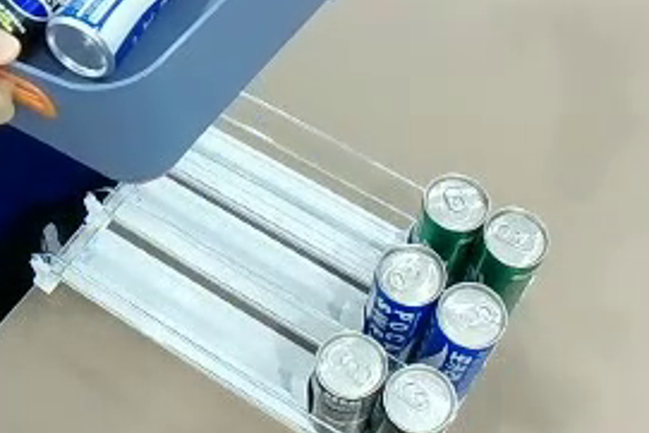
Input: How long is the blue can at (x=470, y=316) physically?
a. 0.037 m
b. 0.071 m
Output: b
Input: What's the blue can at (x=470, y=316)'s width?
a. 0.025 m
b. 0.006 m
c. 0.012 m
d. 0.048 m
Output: d
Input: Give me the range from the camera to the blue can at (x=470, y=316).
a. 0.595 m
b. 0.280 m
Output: a
